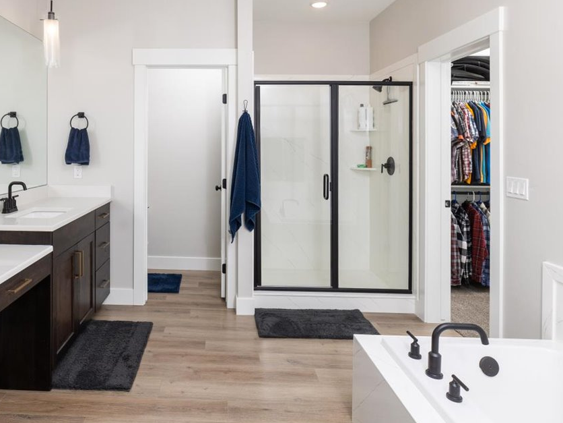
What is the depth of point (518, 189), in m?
2.439
